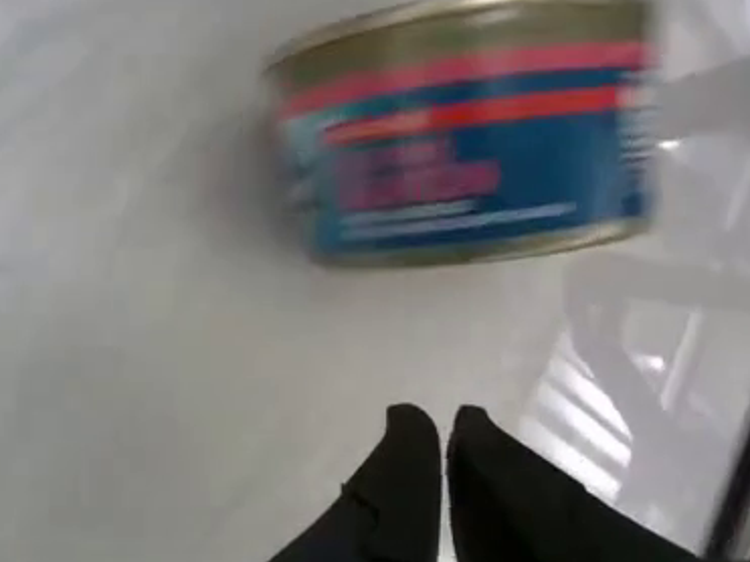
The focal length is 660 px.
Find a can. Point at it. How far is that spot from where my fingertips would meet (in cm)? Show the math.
Where the fingertips would meet: at (438, 442), depth ≈ 11.0 cm
Can: at (463, 124), depth ≈ 11.8 cm
Ahead = object depth - fingertip depth = 11.8 - 11.0 = 0.8 cm
Right of the fingertips ≈ 0.5 cm
Down from the fingertips ≈ -5.6 cm
Distance = √(ahead² + right² + down²) = √(0.8² + 0.5² + (-5.6)²) = 5.7 cm
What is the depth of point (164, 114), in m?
0.152
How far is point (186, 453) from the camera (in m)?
0.158
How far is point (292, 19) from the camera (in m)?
0.169
